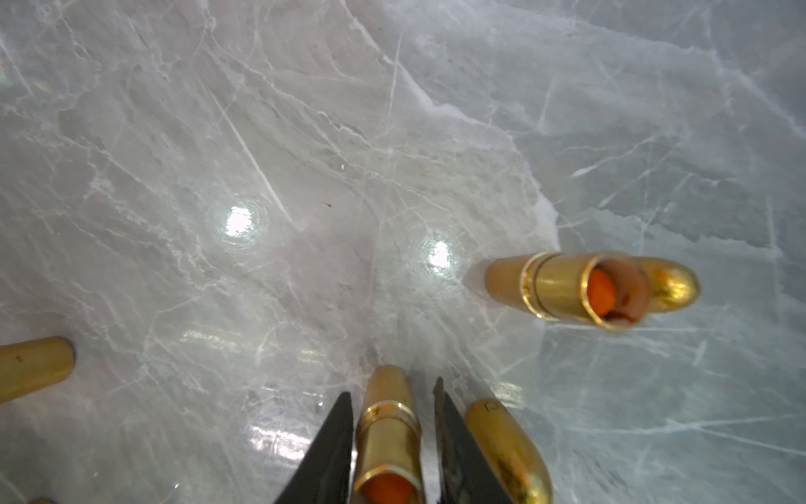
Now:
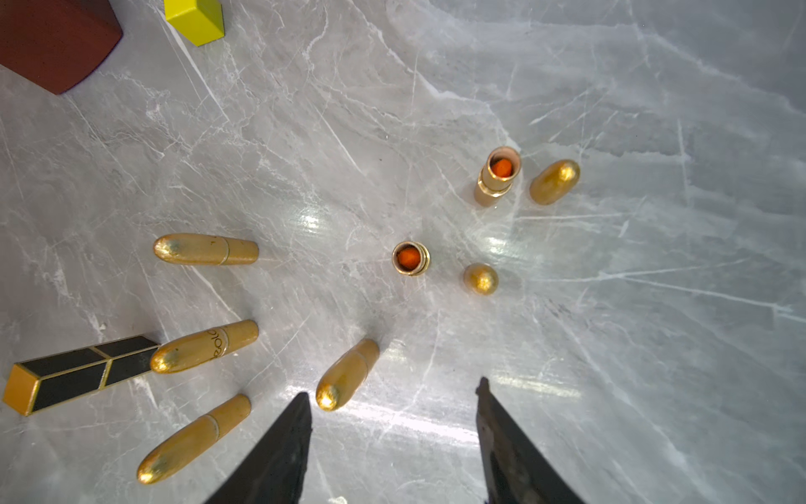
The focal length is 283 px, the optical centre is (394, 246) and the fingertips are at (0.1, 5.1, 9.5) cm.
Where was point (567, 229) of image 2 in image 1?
[623, 349]
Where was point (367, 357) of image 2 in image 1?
out of view
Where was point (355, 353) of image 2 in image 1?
out of view
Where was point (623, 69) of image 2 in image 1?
[699, 114]
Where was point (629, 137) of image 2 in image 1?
[706, 214]
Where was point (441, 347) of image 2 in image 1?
out of view
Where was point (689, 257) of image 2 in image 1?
[783, 400]
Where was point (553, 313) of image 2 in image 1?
[602, 485]
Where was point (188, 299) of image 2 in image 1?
out of view
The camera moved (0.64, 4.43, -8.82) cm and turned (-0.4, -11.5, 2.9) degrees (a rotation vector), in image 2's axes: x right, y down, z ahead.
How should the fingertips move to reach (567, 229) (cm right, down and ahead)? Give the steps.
Same point in image 1: (623, 349)
Lens distortion: small
With the camera's turn undone = (623, 349) rotated by (0.4, 11.5, -2.9) degrees = (743, 354)
Disparity in x = 743 − 567 = 176 px
Pixels from centre = 743 − 394 = 349 px
Depth = (focal length × move right − pixels from centre × move ahead) ÷ disparity = (283 × 0.64 − 349 × (-8.82)) ÷ 176 = (181.12 − (-3078.18)) ÷ 176 = 3259.3 ÷ 176 = 18.5 cm
Right of the camera = (x − centre x) × depth ÷ focal length = (567 − 394) × 18.5 ÷ 283 = 11.3 cm
Down from the camera = (y − centre y) × depth ÷ focal length = (229 − 246) × 18.5 ÷ 283 = -1.1 cm
From the fingertips = (right, down, depth) − fingertips = (11.3, -1.1, 18.5) − (0.1, 5.1, 9.5) = (11.2, -6.2, 9.0) cm
Is that point where the fingertips would close? no
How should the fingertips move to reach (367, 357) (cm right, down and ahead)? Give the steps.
Same point in image 1: out of view, so can't triangulate
Estimated depth ≈ 18.1 cm
Right of the camera ≈ -1.7 cm
Down from the camera ≈ 6.6 cm
From the fingertips = (right, down, depth) − fingertips = (-1.7, 6.6, 18.1) − (0.1, 5.1, 9.5) = (-1.8, 1.5, 8.6) cm
Is that point where the fingertips would close? no
